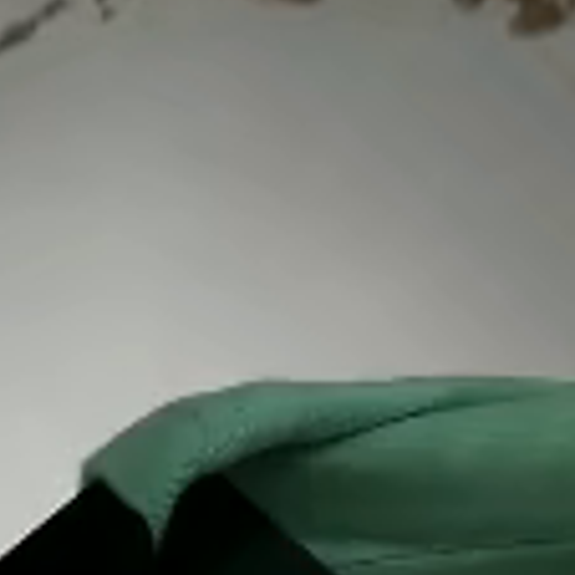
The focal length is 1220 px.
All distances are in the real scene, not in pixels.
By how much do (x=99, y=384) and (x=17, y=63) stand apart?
18.8 centimetres

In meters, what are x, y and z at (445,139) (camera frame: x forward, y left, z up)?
(0.675, -0.084, 0.080)

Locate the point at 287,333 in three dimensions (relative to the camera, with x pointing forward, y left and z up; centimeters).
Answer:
(63.0, 0.0, -2.3)

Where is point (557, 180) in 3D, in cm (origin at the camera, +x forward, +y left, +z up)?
(67.6, -14.3, 5.7)

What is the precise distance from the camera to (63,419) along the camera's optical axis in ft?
1.985

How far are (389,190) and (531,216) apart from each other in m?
0.076

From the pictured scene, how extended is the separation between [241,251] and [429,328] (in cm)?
10.4

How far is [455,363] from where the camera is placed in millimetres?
635

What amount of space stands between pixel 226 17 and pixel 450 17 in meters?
0.126

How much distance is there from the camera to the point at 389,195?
66.1 centimetres

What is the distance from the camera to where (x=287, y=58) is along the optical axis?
68.1 cm

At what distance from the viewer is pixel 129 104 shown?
0.655 meters

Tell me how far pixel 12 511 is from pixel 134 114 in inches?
8.66

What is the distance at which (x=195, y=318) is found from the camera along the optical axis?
627 millimetres

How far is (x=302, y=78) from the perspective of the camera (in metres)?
0.675

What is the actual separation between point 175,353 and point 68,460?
0.076 meters

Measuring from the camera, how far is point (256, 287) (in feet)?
2.086

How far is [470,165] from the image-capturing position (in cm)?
67.2
